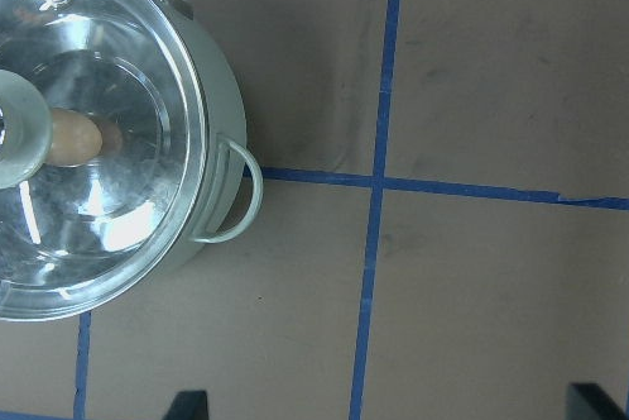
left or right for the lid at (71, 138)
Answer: Left.
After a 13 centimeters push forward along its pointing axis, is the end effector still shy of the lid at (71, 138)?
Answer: Yes.
